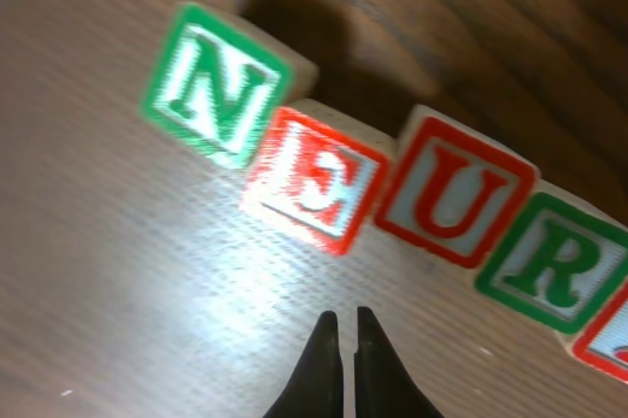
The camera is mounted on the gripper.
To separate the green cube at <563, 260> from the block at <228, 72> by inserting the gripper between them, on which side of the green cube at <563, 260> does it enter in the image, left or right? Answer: Left
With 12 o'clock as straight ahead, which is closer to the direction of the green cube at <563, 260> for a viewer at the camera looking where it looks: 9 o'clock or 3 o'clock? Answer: 3 o'clock
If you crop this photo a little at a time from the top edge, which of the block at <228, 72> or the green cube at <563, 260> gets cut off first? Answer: The block
